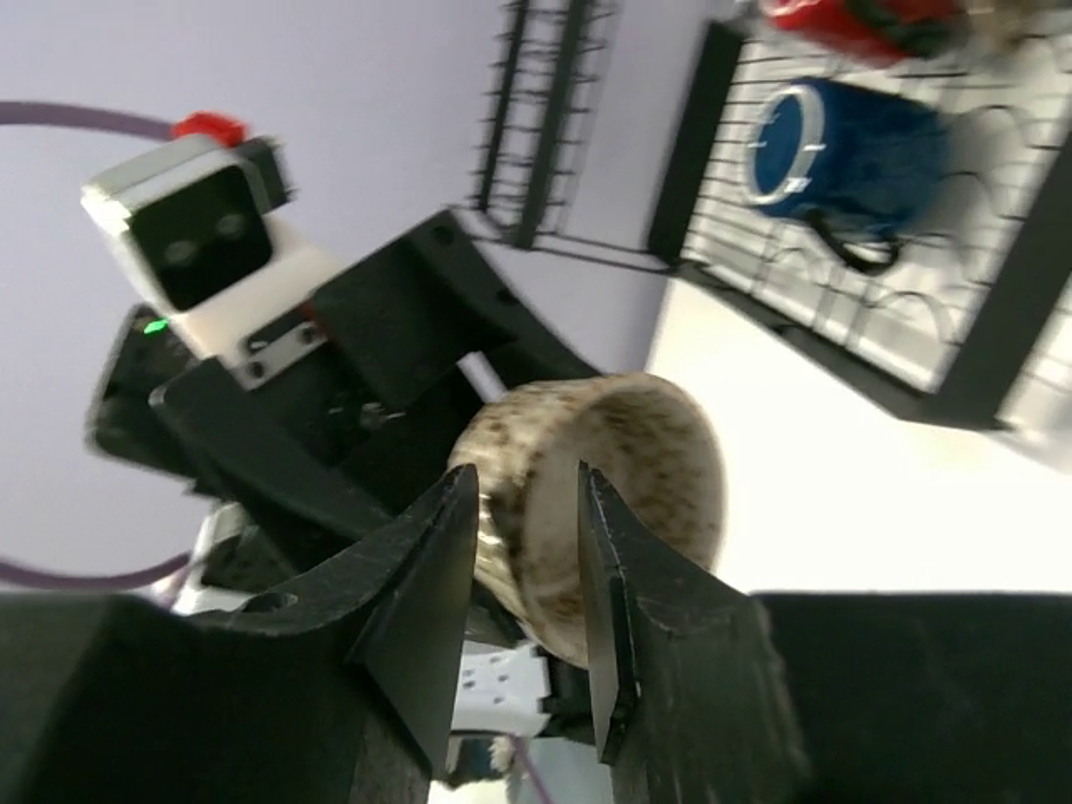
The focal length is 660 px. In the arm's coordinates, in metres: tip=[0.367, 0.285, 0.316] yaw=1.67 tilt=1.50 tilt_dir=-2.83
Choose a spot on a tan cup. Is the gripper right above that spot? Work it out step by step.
Tan cup: pixel (633, 426)
Spot straight below the gripper: (525, 479)
Gap right in the image: about -0.016 m (as if seen from straight overhead; perspective puts the point's pixel right of the landing spot)
Gap up in the image: about 0.026 m
Image right, in the arm's axes = (cos(yaw), sin(yaw)) = (cos(1.67), sin(1.67)) = (-0.099, 0.995)
Image up, in the arm's axes = (-sin(yaw), cos(yaw)) = (-0.995, -0.099)
Move = gap right * image right + gap up * image up = -0.016 * (-0.099, 0.995) + 0.026 * (-0.995, -0.099) = (-0.024, -0.018) m
Goal = tip + move = (0.367, 0.285) + (-0.024, -0.018) = (0.343, 0.267) m
Length of the move = sqrt((-0.024)^2 + (-0.018)^2) = 0.030 m
Lined up (within 0.02 m)? 0.030 >= 0.02, so no
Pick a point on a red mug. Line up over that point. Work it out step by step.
Red mug: pixel (876, 32)
Spot straight below the gripper: (525, 479)
Gap right in the image: about -0.032 m (as if seen from straight overhead; perspective puts the point's pixel right of the landing spot)
Gap up in the image: about 0.311 m
Image right, in the arm's axes = (cos(yaw), sin(yaw)) = (cos(1.67), sin(1.67)) = (-0.099, 0.995)
Image up, in the arm's axes = (-sin(yaw), cos(yaw)) = (-0.995, -0.099)
Move = gap right * image right + gap up * image up = -0.032 * (-0.099, 0.995) + 0.311 * (-0.995, -0.099) = (-0.306, -0.063) m
Goal = tip + move = (0.367, 0.285) + (-0.306, -0.063) = (0.061, 0.222) m
Length of the move = sqrt((-0.306)^2 + (-0.063)^2) = 0.312 m
Lined up before moving (within 0.02 m)? 0.312 >= 0.02, so no
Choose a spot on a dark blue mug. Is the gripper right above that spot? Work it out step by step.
Dark blue mug: pixel (846, 159)
Spot straight below the gripper: (525, 479)
Gap right in the image: about -0.066 m (as if seen from straight overhead; perspective puts the point's pixel right of the landing spot)
Gap up in the image: about 0.237 m
Image right, in the arm's axes = (cos(yaw), sin(yaw)) = (cos(1.67), sin(1.67)) = (-0.099, 0.995)
Image up, in the arm's axes = (-sin(yaw), cos(yaw)) = (-0.995, -0.099)
Move = gap right * image right + gap up * image up = -0.066 * (-0.099, 0.995) + 0.237 * (-0.995, -0.099) = (-0.229, -0.089) m
Goal = tip + move = (0.367, 0.285) + (-0.229, -0.089) = (0.138, 0.196) m
Length of the move = sqrt((-0.229)^2 + (-0.089)^2) = 0.246 m
Lined up (within 0.02 m)? 0.246 >= 0.02, so no
